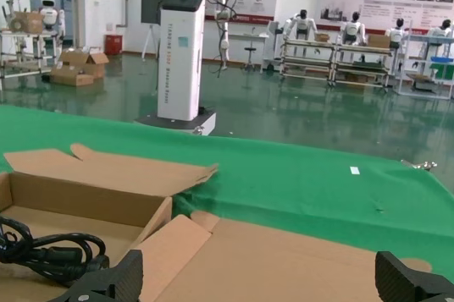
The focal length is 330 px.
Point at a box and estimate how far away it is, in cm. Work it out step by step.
Pixel: (376, 41)
Endpoints: (368, 41), (390, 41)
Span in the image = 390 - 368 = 22 px
Real span ≈ 36.6 cm
Depth = focal length * real span / span in the image = 330 * 36.6 / 22 = 549.0 cm
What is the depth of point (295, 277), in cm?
37.9
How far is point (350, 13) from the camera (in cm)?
616.1
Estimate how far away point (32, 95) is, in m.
4.058
